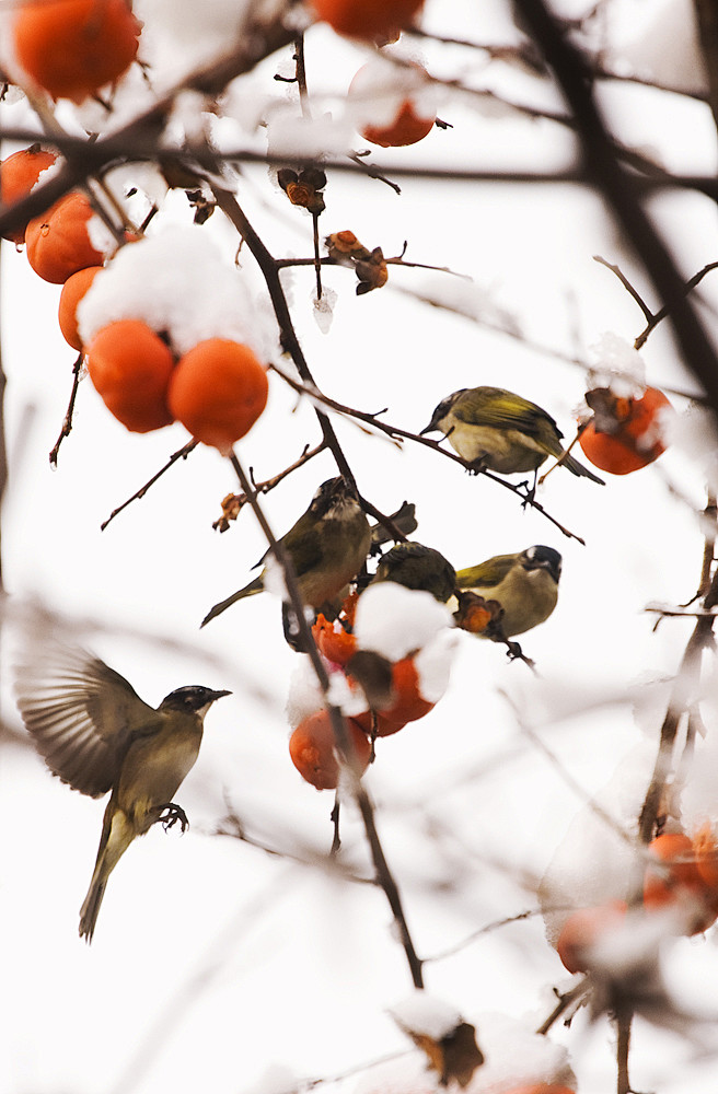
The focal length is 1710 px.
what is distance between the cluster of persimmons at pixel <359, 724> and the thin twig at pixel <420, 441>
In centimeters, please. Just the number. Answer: 18.8
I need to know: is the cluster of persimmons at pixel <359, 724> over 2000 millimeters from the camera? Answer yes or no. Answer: no
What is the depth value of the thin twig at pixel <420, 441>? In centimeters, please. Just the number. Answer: 111.0
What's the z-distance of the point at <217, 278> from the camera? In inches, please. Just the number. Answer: 35.8
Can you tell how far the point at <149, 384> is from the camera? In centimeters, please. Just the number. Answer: 87.9
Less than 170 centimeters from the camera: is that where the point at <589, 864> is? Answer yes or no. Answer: yes
